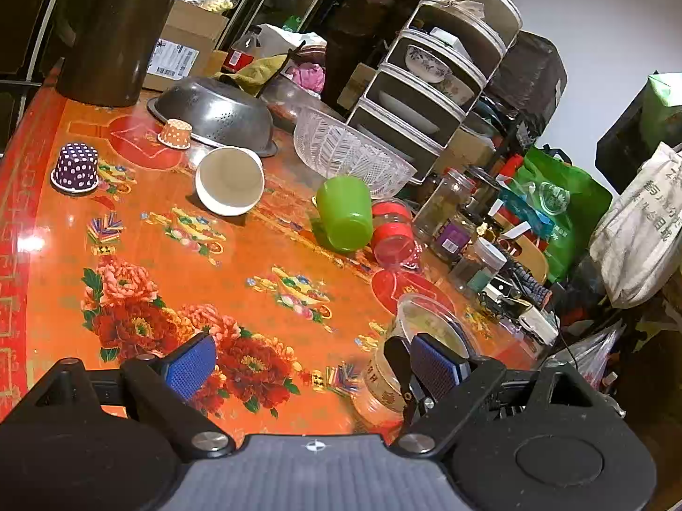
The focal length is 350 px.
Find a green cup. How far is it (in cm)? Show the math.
Position in the image: (345, 213)
Edges: (319, 219), (371, 209)
Span in pixels = √((371 − 319)² + (219 − 209)²) = 53 px
True span ≈ 6.4 cm
Depth = focal length × true span ÷ span in pixels = 350 × 6.4 ÷ 53 = 42.3 cm
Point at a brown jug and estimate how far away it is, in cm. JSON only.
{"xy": [117, 26], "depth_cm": 36.7}
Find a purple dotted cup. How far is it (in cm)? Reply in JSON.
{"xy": [76, 167], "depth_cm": 24.3}
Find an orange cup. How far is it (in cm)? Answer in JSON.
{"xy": [175, 132], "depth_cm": 41.4}
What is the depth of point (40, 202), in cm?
22.4
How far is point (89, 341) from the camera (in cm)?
17.1
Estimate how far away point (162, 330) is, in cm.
20.9
